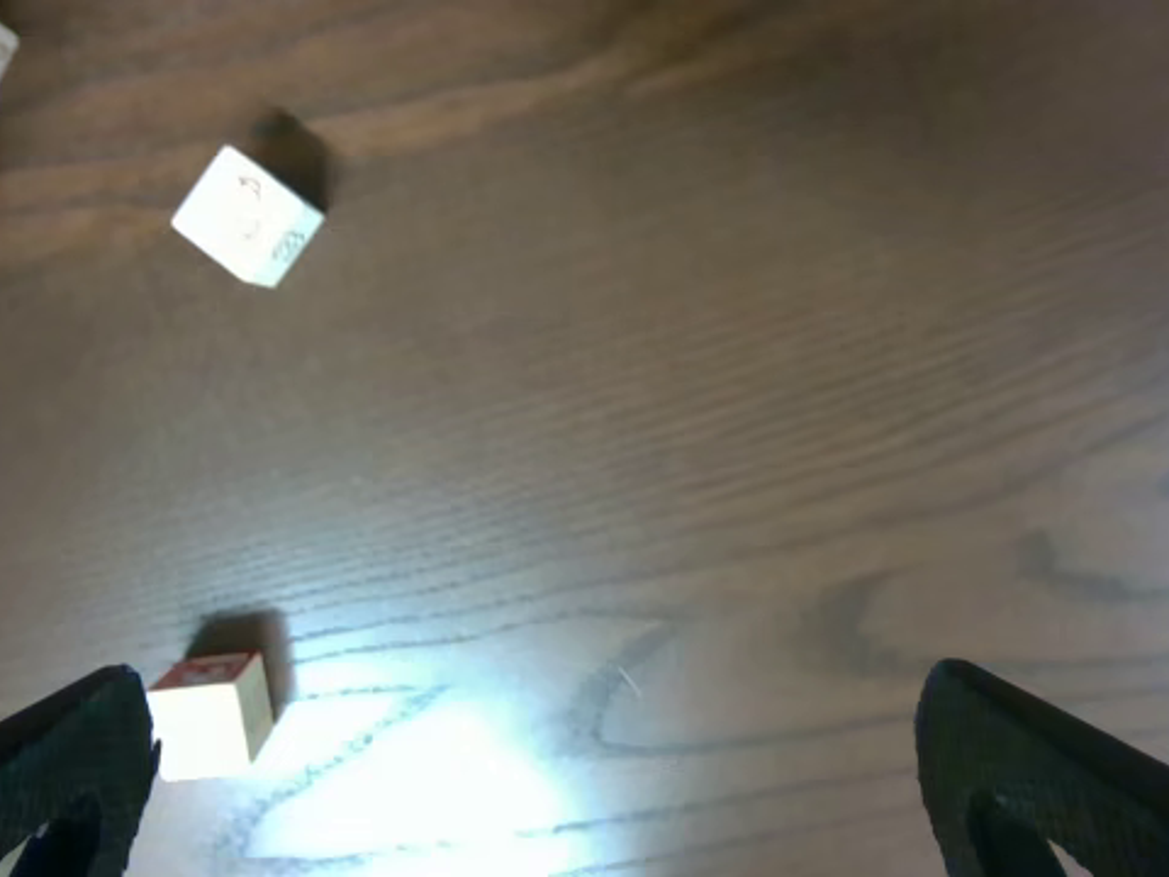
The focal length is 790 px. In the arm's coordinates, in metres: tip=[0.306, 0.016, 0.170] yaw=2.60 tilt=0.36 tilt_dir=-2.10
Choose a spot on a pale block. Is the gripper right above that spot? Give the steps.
Pale block: pixel (213, 710)
Where the gripper would land: (525, 497)
Gap right in the picture: about -0.100 m
Gap up in the picture: about -0.066 m
Picture right, in the arm's axes = (cos(yaw), sin(yaw)) = (cos(2.60), sin(2.60)) = (-0.857, 0.516)
Picture up, in the arm's axes = (-sin(yaw), cos(yaw)) = (-0.516, -0.857)
Move = gap right * picture right + gap up * picture up = -0.100 * (-0.857, 0.516) + (-0.066) * (-0.516, -0.857) = (0.120, 0.005) m
Goal = tip + move = (0.306, 0.016) + (0.120, 0.005) = (0.426, 0.021) m
Length of the move = sqrt(0.120^2 + 0.005^2) = 0.120 m
Lined up (within 0.02 m)? 0.120 >= 0.02, so no
